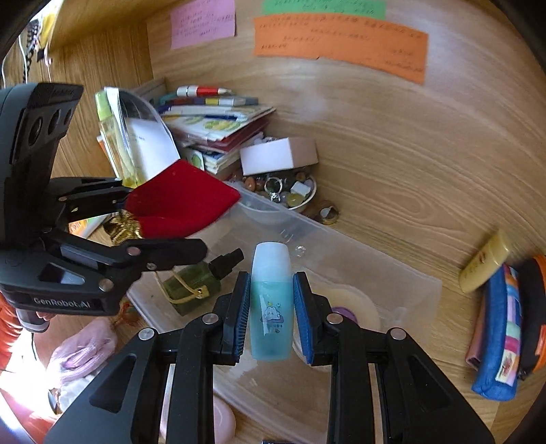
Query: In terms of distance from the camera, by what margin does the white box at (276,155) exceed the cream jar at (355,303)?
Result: roughly 3 inches
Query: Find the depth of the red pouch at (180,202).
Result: roughly 5 inches
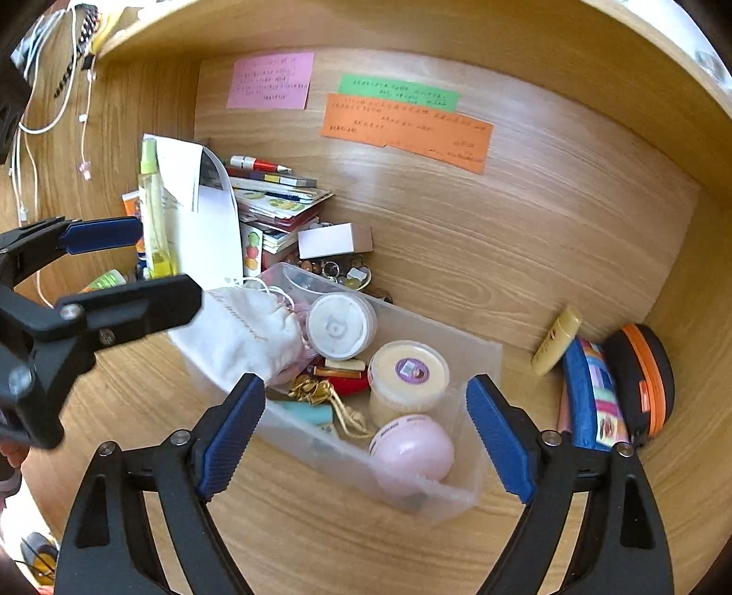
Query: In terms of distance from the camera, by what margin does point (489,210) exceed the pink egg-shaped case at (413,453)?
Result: roughly 6 inches
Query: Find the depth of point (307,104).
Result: roughly 13 inches
